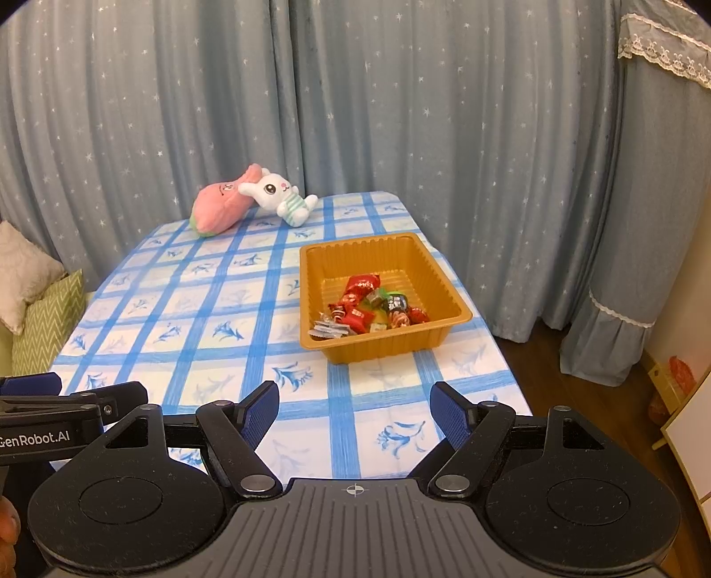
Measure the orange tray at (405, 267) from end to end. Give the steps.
Real span ≈ 21.1 cm
Edges: (300, 308), (453, 286)
Apparent span = √((453 - 300)² + (308 - 286)²) = 155 px
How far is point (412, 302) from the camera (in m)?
0.536
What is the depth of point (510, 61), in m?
0.795
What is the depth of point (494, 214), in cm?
116.9
